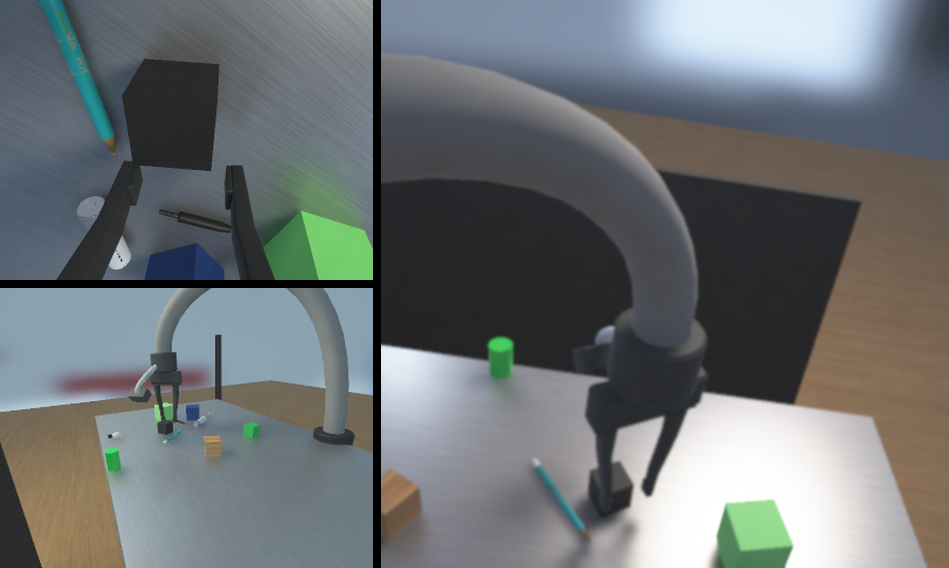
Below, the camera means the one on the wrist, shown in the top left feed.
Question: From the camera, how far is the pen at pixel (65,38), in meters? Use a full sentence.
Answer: In camera coordinates, the pen at pixel (65,38) has a depth of 0.113m.

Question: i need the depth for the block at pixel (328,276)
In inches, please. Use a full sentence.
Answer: The block at pixel (328,276) appears at a camera distance of 5.5in.

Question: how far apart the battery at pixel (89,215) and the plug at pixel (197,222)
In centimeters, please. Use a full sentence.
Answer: A straight line from the battery at pixel (89,215) to the plug at pixel (197,222) would be 6.9cm long.

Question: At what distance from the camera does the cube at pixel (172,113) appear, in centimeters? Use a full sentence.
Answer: The depth of the cube at pixel (172,113) is 9.8cm.

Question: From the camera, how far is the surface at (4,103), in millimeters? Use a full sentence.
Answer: The distance between the lens and the surface at (4,103) is 146mm.

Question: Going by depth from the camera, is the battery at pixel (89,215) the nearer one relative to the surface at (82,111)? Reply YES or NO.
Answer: NO

